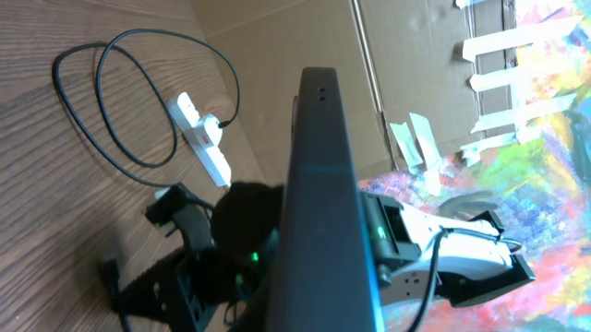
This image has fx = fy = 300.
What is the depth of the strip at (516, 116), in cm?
90.9
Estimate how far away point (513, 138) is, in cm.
100.4
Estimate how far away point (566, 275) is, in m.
1.217
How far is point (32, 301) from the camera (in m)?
0.236
